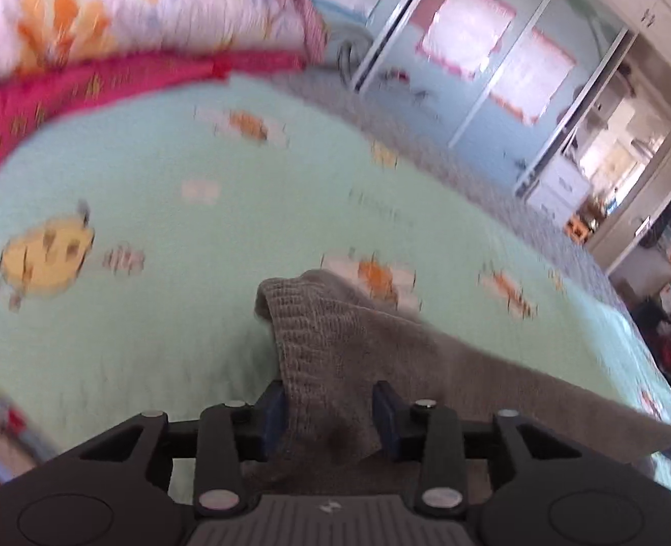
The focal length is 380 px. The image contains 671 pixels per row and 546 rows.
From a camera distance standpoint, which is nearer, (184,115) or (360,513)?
(360,513)

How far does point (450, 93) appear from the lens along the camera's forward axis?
2162 mm

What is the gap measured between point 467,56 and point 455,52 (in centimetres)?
8.4

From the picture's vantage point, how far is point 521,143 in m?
2.231

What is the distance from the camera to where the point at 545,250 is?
108.9 centimetres

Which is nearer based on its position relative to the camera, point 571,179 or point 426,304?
point 426,304

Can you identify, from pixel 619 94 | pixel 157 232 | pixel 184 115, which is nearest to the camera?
pixel 157 232

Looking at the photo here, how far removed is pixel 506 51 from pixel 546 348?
2189 mm

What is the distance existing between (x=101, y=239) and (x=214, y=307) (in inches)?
4.81

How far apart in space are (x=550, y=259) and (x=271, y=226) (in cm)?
97.3

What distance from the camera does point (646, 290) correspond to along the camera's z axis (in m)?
2.178

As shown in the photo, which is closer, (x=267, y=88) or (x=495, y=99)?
(x=267, y=88)

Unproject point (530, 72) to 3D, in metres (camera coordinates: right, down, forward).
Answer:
(1.261, -1.319, 1.958)

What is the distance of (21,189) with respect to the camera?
0.887 feet

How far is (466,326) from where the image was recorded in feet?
1.565

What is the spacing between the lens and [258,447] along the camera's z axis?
8.6cm

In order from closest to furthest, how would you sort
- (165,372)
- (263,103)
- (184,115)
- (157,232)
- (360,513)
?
(360,513), (165,372), (157,232), (184,115), (263,103)

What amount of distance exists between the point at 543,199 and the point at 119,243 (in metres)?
2.653

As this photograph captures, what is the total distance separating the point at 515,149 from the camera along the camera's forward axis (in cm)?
226.3

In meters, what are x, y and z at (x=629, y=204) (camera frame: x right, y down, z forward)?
(2.569, -0.647, 2.533)

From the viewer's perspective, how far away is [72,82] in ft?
1.254

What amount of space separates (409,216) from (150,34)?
22.16 inches

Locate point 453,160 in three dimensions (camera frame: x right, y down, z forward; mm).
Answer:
(452, -437, 1360)
